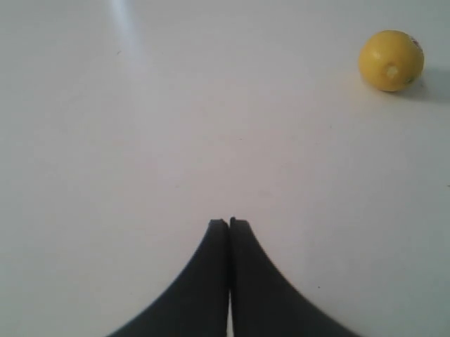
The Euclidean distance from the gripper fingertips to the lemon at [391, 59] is 29.4 cm.
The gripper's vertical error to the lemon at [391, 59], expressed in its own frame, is 3.8 cm up.
